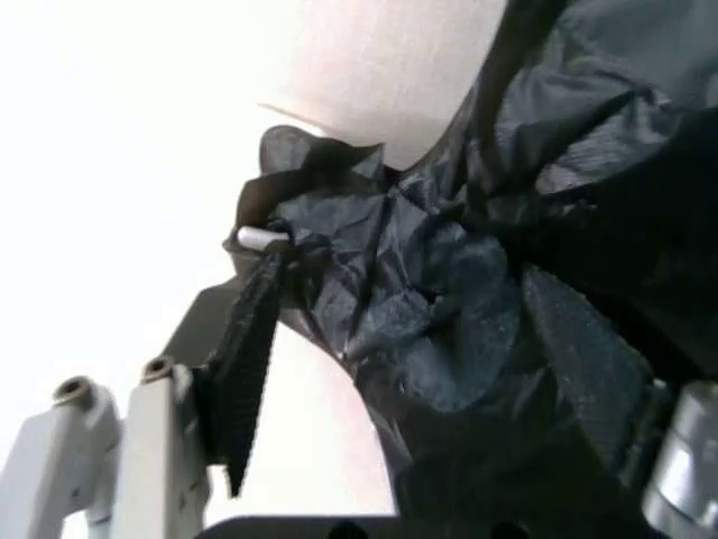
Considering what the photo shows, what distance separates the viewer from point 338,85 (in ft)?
0.463

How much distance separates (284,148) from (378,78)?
41mm

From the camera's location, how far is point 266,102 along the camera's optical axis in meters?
0.153

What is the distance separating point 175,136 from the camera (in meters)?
0.173

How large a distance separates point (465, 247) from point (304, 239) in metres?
0.059

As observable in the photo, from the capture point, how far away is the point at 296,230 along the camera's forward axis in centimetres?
14.0

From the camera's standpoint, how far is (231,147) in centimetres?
16.7

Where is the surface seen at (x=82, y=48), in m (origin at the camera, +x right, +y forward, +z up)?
(-0.128, 0.168, 0.078)

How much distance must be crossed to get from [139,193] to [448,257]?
0.546 feet

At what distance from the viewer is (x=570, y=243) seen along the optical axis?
0.114 metres

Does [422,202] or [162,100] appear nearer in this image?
[422,202]

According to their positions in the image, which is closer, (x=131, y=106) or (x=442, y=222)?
(x=442, y=222)

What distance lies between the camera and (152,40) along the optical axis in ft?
0.510

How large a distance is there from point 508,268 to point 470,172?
28 millimetres

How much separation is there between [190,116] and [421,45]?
10.7 cm

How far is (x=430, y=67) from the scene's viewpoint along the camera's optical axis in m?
0.129

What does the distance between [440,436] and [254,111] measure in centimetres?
12.5

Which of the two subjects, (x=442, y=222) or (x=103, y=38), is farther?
(x=103, y=38)

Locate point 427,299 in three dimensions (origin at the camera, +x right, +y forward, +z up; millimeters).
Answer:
(26, 131, -7)

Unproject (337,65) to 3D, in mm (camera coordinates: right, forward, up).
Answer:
(-7, 139, 59)

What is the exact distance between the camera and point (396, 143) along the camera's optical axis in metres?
0.143
